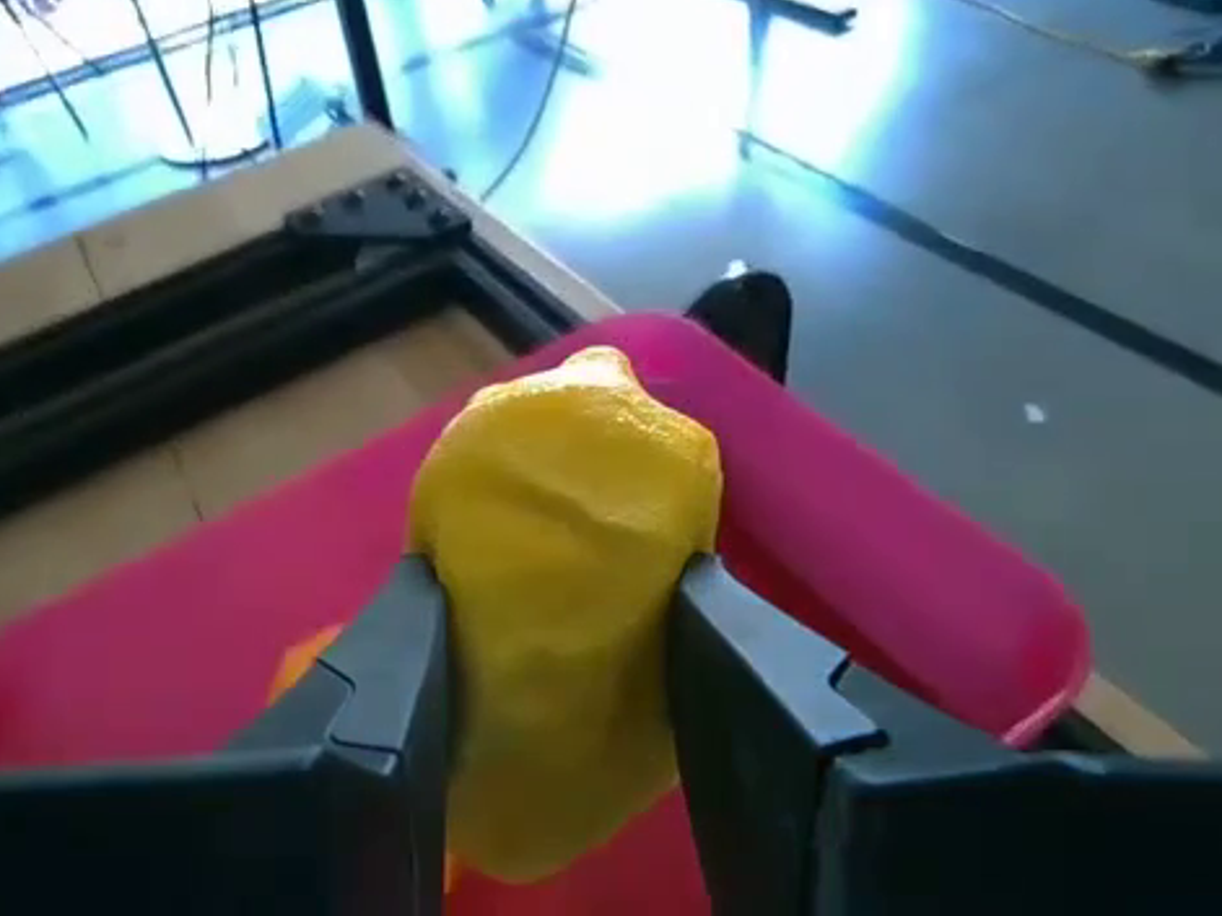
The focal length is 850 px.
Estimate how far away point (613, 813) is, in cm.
10.7
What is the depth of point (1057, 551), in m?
1.176
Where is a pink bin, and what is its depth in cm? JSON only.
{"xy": [873, 543], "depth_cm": 17.3}
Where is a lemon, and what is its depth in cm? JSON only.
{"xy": [566, 566], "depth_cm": 9.7}
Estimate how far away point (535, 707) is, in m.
0.098
